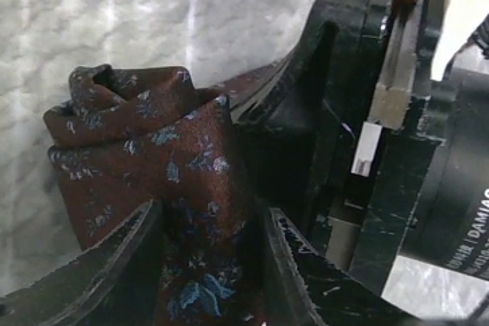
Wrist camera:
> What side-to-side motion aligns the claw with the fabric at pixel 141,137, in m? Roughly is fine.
left by 0.02
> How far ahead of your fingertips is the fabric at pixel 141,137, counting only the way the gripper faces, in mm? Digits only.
10
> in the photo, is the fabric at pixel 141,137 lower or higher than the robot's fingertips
higher
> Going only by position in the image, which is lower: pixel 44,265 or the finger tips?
pixel 44,265
